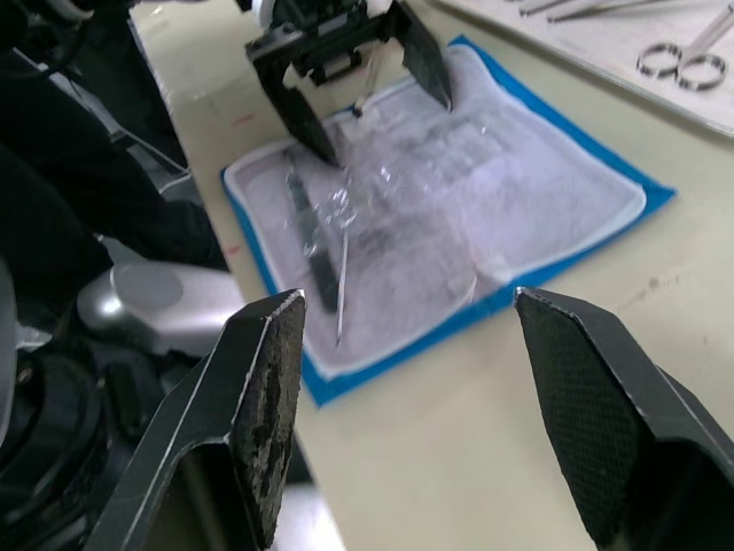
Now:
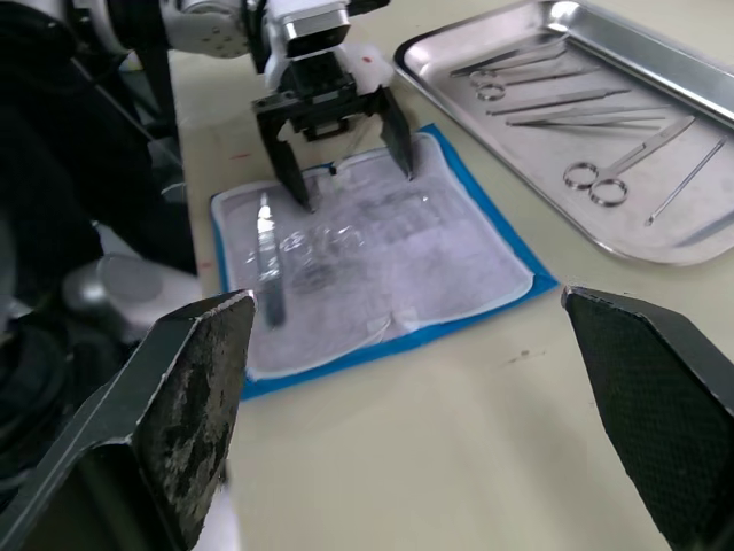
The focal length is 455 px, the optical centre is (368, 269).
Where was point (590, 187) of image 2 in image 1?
[675, 72]
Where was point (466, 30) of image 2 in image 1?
out of view
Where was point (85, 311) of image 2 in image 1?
[107, 329]
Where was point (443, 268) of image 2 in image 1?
[523, 200]
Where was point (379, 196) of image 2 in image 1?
[420, 132]
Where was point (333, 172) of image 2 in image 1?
[357, 115]
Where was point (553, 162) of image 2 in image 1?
[621, 51]
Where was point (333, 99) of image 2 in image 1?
[341, 25]
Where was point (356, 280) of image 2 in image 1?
[420, 235]
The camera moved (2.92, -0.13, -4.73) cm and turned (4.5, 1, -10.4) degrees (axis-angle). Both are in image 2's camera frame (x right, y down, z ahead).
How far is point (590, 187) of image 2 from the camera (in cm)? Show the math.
Match in image 1: (675, 72)
Lens distortion: small
With the camera's turn undone = (675, 72) rotated by (-4.5, -1, 10.4) degrees = (682, 170)
Disparity in x = 682 − 590 = 92 px
Pixels from centre = 682 − 368 = 314 px
Depth = (focal length × move right − pixels from centre × move ahead) ÷ disparity = (455 × 2.92 − 314 × (-4.73)) ÷ 92 = (1328.6 − (-1485.22)) ÷ 92 = 2813.82 ÷ 92 = 30.6 cm
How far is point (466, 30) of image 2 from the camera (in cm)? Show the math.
Match in image 1: out of view, so can't triangulate
Depth ≈ 41.9 cm
